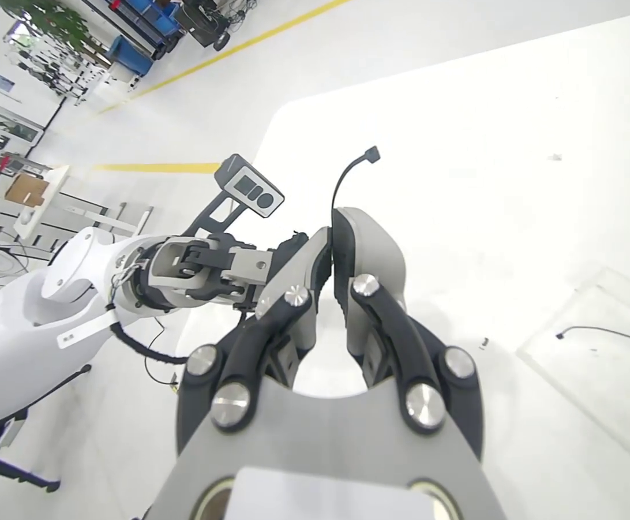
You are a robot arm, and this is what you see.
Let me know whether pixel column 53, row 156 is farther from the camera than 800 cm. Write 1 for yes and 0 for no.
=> 0
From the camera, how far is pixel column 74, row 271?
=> around 26 cm
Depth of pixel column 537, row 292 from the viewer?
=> around 24 cm
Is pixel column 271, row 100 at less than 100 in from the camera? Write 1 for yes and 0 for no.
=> 1
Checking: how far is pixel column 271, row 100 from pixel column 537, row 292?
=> around 222 cm
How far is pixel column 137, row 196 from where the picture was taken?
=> around 284 cm
